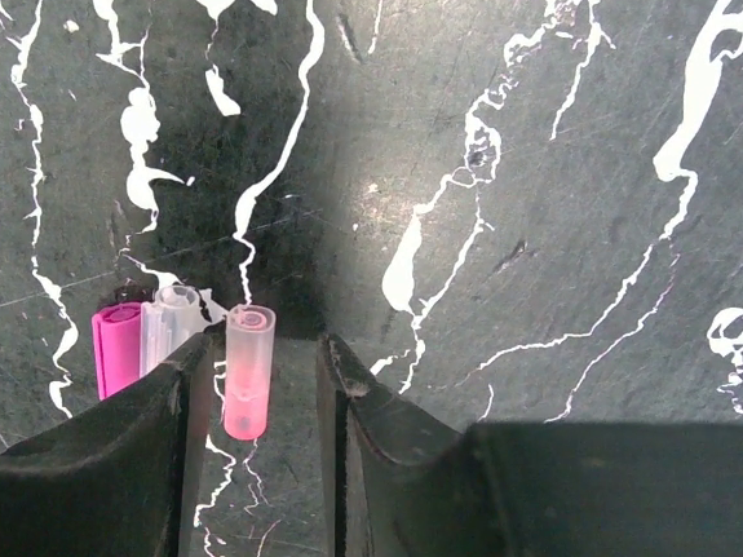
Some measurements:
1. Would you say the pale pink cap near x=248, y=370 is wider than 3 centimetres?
nope
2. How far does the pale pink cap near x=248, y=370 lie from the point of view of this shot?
15.2 centimetres
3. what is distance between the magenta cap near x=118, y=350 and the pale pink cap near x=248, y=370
3.5 centimetres
